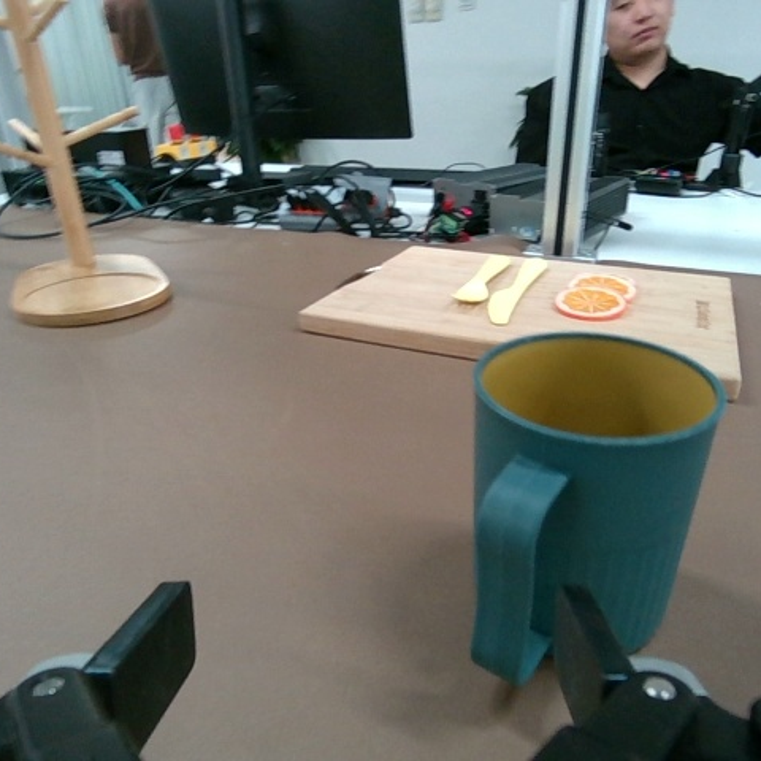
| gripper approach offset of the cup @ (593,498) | 1.9 centimeters. |
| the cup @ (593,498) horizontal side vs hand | Right. |
